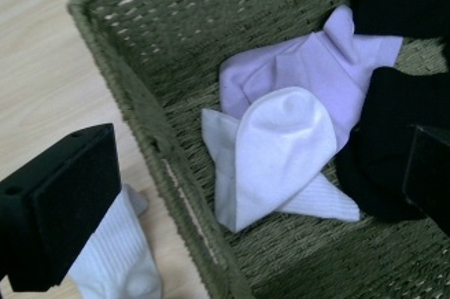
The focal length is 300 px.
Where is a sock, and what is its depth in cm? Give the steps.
Location: (272, 148)
Opposite edges: (216, 171), (335, 152)
Apparent size = sqrt((335 - 216)^2 + (171 - 152)^2) = 121 px
Physical size ≈ 9.6 cm
Distance from the camera = focal length * physical size / apparent size = 300 * 9.6 / 121 = 23.8 cm
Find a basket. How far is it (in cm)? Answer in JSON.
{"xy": [165, 21], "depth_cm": 20.6}
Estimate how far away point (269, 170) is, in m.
0.222
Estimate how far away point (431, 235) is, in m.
0.256
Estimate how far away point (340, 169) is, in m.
0.251
